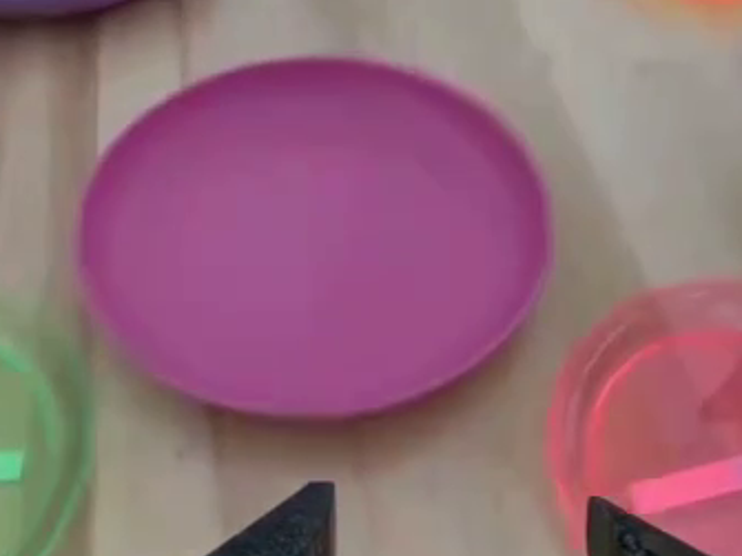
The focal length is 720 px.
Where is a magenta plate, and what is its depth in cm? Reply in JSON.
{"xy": [317, 235], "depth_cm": 31.0}
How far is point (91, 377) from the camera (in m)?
0.28
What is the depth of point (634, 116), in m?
0.36
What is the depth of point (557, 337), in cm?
29.4
